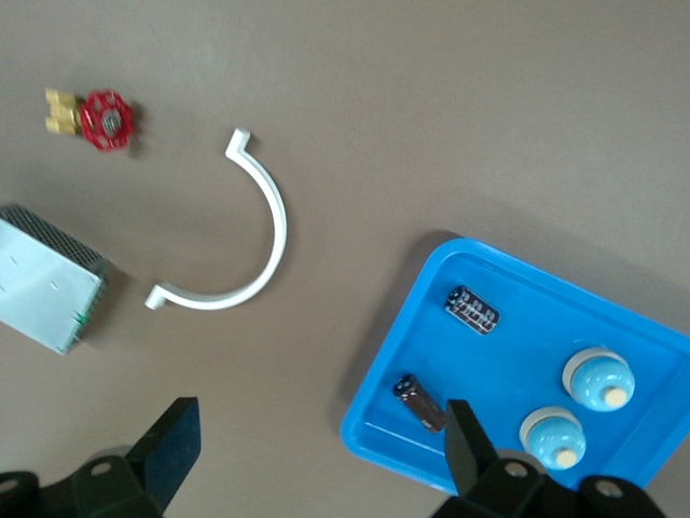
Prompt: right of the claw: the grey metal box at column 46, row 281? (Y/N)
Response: N

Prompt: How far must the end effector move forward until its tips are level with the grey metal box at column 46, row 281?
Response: About 0.233 m

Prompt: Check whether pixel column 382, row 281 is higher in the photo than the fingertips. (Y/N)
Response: Y

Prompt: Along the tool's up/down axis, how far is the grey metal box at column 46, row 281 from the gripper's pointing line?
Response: Up by 0.025 m

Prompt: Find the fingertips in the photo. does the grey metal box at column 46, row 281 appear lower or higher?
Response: Higher

